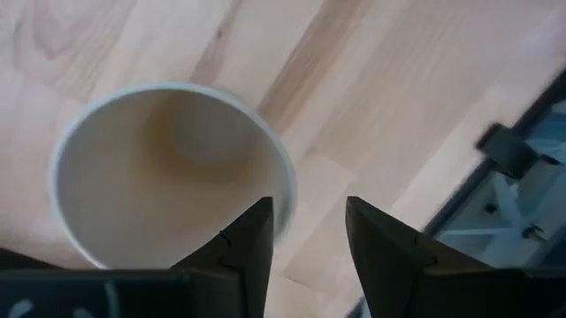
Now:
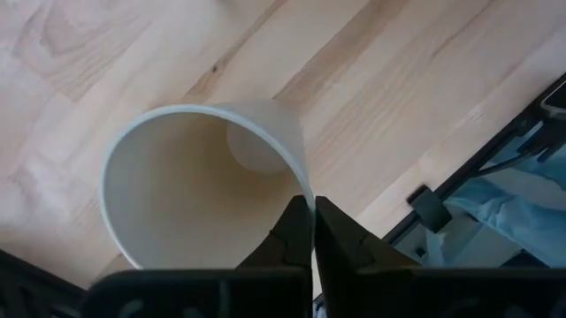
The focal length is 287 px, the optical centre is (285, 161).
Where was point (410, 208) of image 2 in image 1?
[483, 155]
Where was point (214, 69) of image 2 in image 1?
[219, 34]
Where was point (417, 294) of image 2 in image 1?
on the gripper
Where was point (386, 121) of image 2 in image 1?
[434, 53]
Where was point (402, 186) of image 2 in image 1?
[466, 132]
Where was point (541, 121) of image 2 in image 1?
out of view
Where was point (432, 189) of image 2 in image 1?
[509, 125]
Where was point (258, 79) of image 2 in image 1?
[270, 34]
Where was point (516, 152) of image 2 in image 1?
out of view
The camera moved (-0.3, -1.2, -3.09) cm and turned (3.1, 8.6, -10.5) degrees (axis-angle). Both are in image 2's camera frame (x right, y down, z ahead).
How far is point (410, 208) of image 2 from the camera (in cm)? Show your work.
Same point in image 1: (483, 155)
Lens distortion: small
Without the rotation = (483, 155) rotated by (-3.1, -8.6, 10.5) degrees = (422, 200)
Shift in x = 422 - 410 = 12 px
Pixels from centre = 422 - 285 = 137 px
Depth = (focal length * move right - pixels from centre * move ahead) / shift = (287 * (-0.3) - 137 * (-3.09)) / 12 = (-86.1 - (-423.33)) / 12 = 337.23 / 12 = 28.1 cm
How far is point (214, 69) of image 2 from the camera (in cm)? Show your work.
Same point in image 1: (219, 34)
Lens distortion: small
Without the rotation = (219, 34) rotated by (-3.1, -8.6, 10.5) degrees = (198, 33)
Shift in y = 33 - 69 = -36 px
Pixels from centre = 33 - 161 = -128 px
Depth = (focal length * move down - pixels from centre * move ahead) / shift = (287 * (-1.2) - (-128) * (-3.09)) / (-36) = (-344.4 - 395.52) / (-36) = -739.92 / (-36) = 20.6 cm
